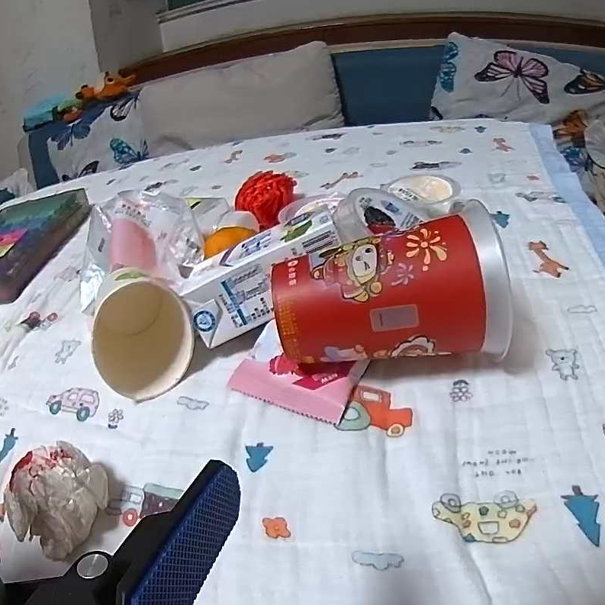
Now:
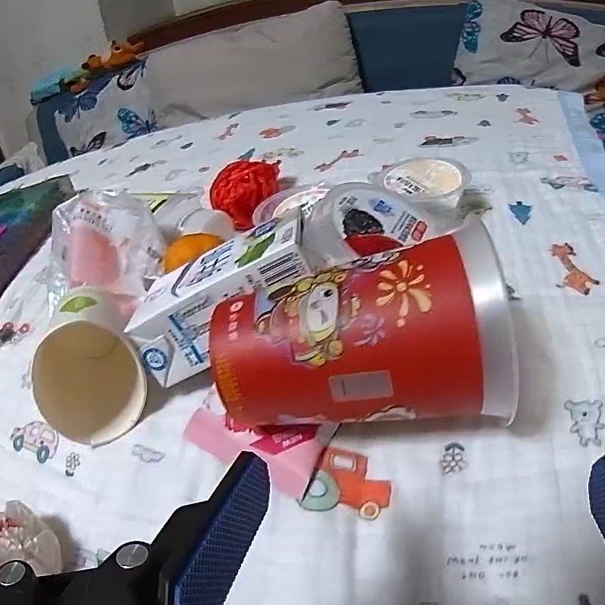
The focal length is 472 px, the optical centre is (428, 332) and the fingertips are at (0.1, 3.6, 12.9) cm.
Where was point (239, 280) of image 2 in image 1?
[284, 252]
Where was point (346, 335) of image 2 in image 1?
[384, 278]
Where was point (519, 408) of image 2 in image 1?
[510, 351]
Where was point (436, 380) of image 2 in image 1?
[450, 315]
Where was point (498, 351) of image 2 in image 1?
[497, 290]
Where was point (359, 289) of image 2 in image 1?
[392, 247]
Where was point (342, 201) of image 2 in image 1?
[361, 200]
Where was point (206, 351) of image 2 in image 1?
[253, 311]
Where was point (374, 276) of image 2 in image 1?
[403, 238]
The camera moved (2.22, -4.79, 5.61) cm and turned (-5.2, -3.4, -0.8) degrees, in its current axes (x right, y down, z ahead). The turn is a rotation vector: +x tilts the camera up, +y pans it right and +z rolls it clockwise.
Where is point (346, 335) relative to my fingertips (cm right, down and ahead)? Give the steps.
Same point in image 1: (384, 278)
Lens distortion: small
With the camera's turn undone = (384, 278) rotated by (5.2, 3.4, 0.8) degrees = (413, 234)
Parallax in y = 234 − 335 = -101 px
Pixels from centre = 234 − 332 = -98 px
Depth = (focal length × move down − pixels from centre × move ahead) / parallax = (472 × (-4.79) − (-98) × 5.61) / (-101) = (-2260.88 − (-549.78)) / (-101) = -1711.1 / (-101) = 16.9 cm
Right of the camera = (x − centre x) × depth / focal length = (346 − 428) × 16.9 / 472 = -2.9 cm
Down from the camera = (y − centre y) × depth / focal length = (335 − 332) × 16.9 / 472 = 0.1 cm
From the fingertips = (right, down, depth) − fingertips = (-2.9, 0.1, 16.9) − (0.1, 3.6, 12.9) = (-3.0, -3.5, 4.0) cm
Between the fingers? no
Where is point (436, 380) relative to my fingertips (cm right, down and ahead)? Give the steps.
Same point in image 1: (450, 315)
Lens distortion: small
With the camera's turn undone = (450, 315) rotated by (5.2, 3.4, 0.8) degrees = (479, 272)
Parallax in y = 272 − 380 = -108 px
Pixels from centre = 272 − 332 = -60 px
Depth = (focal length × move down − pixels from centre × move ahead) / parallax = (472 × (-4.79) − (-60) × 5.61) / (-108) = (-2260.88 − (-336.6)) / (-108) = -1924.28 / (-108) = 17.8 cm
Right of the camera = (x − centre x) × depth / focal length = (436 − 428) × 17.8 / 472 = 0.3 cm
Down from the camera = (y − centre y) × depth / focal length = (380 − 332) × 17.8 / 472 = 1.8 cm
From the fingertips = (right, down, depth) − fingertips = (0.3, 1.8, 17.8) − (0.1, 3.6, 12.9) = (0.2, -1.8, 4.9) cm
Between the fingers? no
